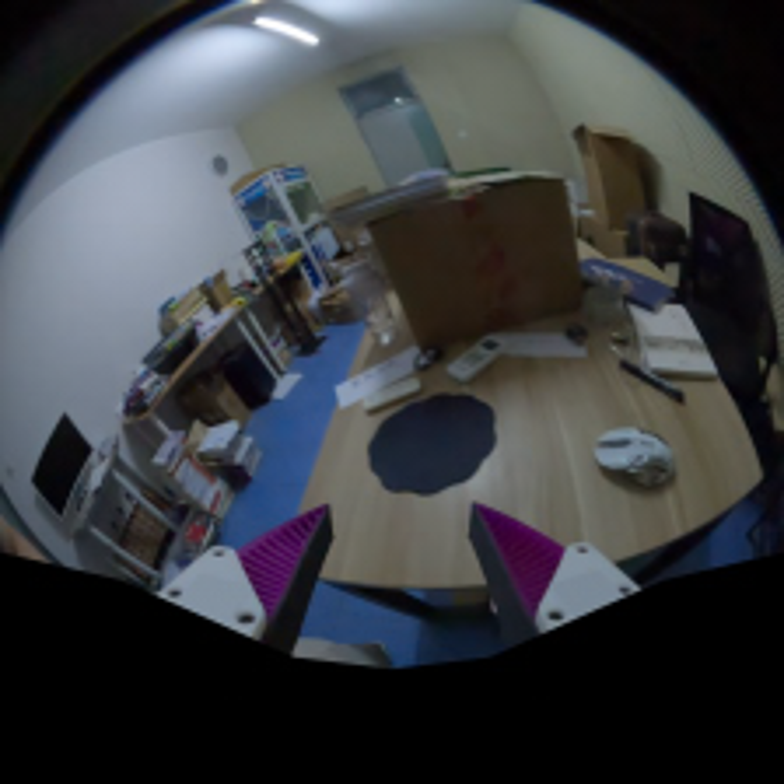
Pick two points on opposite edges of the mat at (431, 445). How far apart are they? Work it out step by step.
Actual span ≈ 21.6 cm
Endpoints: (371, 469), (495, 420)
Span in the image = √((495 - 371)² + (469 - 420)²) = 133 px
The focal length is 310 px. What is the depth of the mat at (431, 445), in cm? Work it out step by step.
Distance = focal length × actual span / span in the image = 310 × 21.6 / 133 = 50.3 cm
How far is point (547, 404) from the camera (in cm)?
45.1
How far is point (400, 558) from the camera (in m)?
0.36
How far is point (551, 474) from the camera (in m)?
0.36
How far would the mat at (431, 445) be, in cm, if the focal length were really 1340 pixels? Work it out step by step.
Distance = focal length × actual span / span in the image = 1340 × 21.6 / 133 = 217.6 cm
